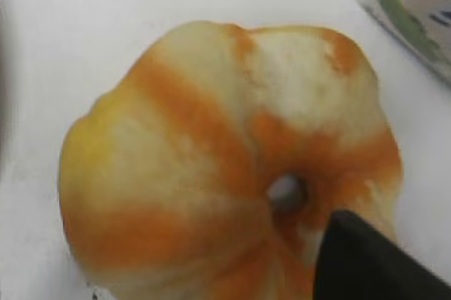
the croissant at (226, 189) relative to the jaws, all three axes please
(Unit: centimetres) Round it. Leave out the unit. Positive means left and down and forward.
[-2, +0, +3]

